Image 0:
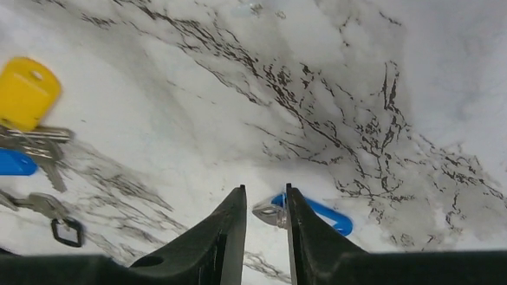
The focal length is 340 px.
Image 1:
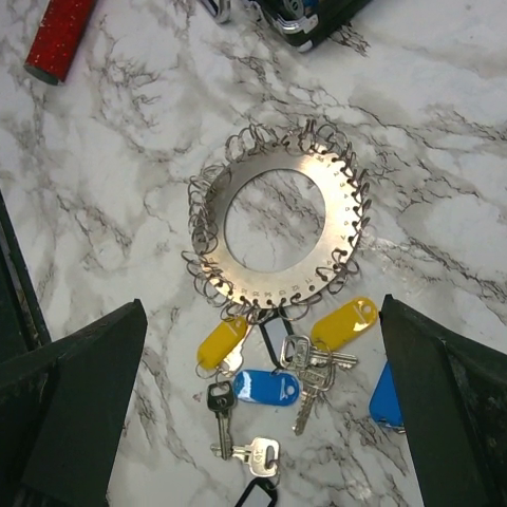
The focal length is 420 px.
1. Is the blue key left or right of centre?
right
